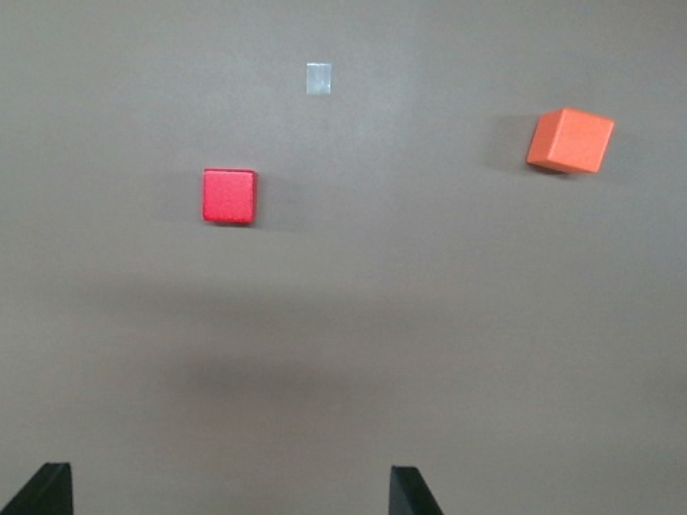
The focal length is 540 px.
1. Imagine arms parked at each side of the frame. Which arm, right or left, would need to stretch less to reach the orange cube @ x=569, y=140?
Right.
2. Assuming the lens faces north, is the orange cube @ x=569, y=140 west or east of the red block @ x=229, y=196?
East.
3. To centre the red block @ x=229, y=196 in a zoomed-in view, which direction should the image itself be dragged, right or left?
Right.
